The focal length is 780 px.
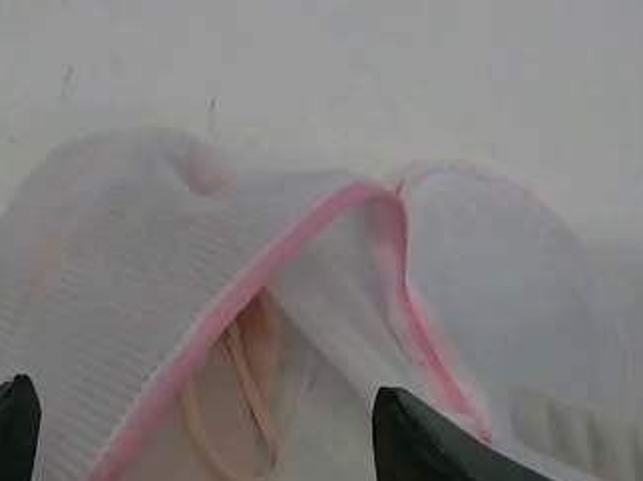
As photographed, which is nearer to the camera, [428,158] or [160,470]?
[160,470]

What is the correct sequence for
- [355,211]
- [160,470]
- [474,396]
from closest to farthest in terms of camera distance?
[160,470] → [355,211] → [474,396]

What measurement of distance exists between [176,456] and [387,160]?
19.4cm

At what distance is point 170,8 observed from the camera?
0.355 m

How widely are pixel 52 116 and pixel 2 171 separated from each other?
0.032m

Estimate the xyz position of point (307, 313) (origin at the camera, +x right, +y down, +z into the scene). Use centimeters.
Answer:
(-0.5, 2.7, 28.3)

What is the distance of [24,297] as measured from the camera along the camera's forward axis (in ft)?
0.693

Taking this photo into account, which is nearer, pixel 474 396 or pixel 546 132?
pixel 474 396

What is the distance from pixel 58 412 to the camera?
169 mm

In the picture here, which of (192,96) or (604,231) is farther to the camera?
(604,231)

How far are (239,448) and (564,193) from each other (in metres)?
0.233

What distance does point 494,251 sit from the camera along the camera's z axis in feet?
1.304

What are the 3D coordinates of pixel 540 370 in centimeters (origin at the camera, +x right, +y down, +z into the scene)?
(10.7, 6.5, 39.3)

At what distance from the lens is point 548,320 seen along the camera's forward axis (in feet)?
1.319

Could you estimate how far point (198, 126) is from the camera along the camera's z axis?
34.8cm

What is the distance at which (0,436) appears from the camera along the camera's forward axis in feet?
0.390

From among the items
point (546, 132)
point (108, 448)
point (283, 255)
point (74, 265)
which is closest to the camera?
point (108, 448)

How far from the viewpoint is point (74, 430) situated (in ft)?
0.531

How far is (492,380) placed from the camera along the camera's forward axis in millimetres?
380

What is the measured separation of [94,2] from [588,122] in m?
0.268

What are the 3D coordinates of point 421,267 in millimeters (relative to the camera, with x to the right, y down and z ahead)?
(46, 13, 376)

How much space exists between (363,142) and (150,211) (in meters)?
0.188

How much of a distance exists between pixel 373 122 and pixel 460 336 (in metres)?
0.111
